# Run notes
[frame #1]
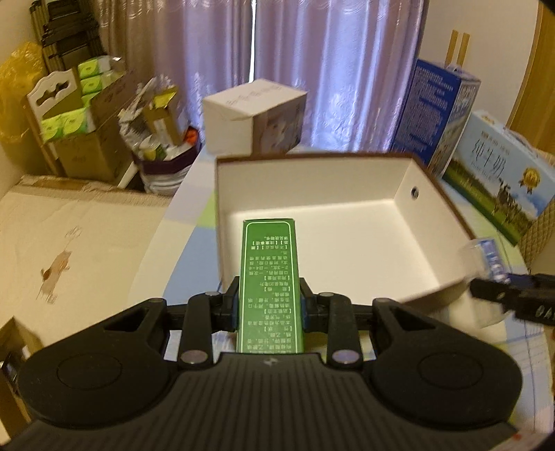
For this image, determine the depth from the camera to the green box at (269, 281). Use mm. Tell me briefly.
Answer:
Roughly 122 millimeters.
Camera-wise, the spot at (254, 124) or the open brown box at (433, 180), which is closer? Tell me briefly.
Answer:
Closer: the open brown box at (433, 180)
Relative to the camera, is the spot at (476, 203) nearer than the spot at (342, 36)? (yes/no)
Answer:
Yes.
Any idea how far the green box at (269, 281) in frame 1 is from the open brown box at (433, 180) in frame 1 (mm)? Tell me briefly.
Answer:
roughly 367 millimeters
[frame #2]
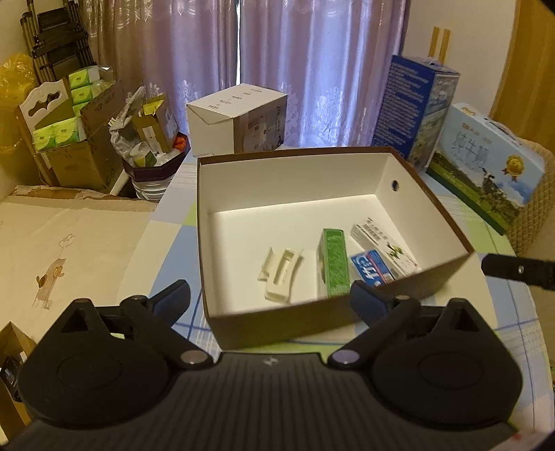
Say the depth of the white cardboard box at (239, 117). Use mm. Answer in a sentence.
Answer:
I'd say 437 millimeters.
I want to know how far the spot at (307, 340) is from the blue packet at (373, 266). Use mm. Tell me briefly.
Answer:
139 millimeters or so.
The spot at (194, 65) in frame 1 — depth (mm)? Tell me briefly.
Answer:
Roughly 1219 millimeters from the viewpoint.
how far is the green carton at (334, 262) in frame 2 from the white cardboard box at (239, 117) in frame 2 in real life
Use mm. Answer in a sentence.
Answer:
The distance is about 297 millimeters.
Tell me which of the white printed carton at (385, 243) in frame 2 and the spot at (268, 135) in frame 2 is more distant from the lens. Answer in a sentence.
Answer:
The farther one is the spot at (268, 135) in frame 2.
